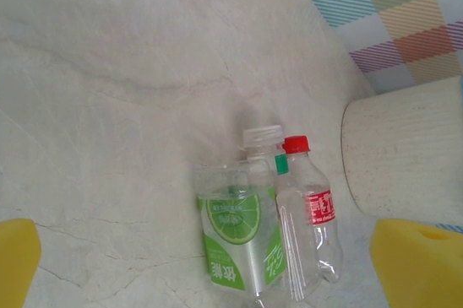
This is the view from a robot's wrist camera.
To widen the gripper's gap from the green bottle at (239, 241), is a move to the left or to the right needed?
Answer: left
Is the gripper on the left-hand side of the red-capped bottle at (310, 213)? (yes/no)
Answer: Yes
